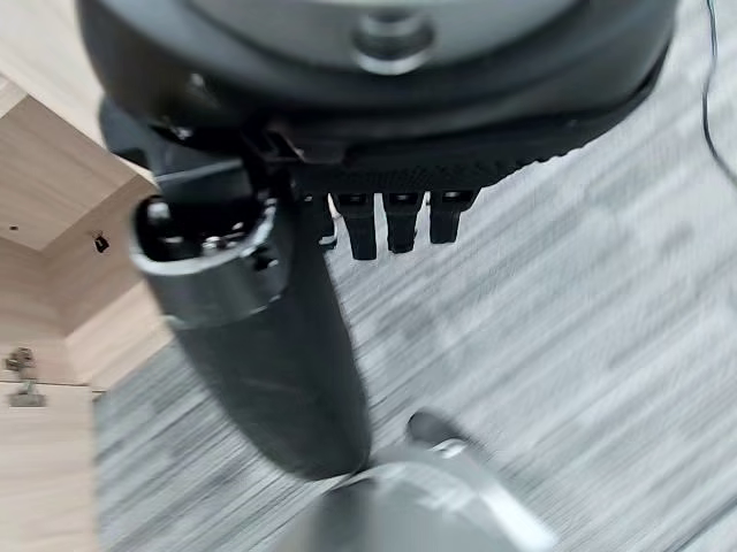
Depth-wise, of the point at (99, 91) and the point at (119, 493), the nearer is the point at (99, 91).
The point at (63, 365) has a depth from the camera of 629 millimeters.
Of the point at (47, 441) and the point at (31, 250), the lower depth value goes to the point at (47, 441).
The point at (119, 493) and the point at (99, 91) are 646 millimeters apart.
The picture puts the point at (260, 392) at a depth of 70 millimeters.
The distance of the point at (63, 365) from the point at (559, 435) is about 831 millimeters.
Measured from the camera, the point at (559, 435) is 502 millimeters away.
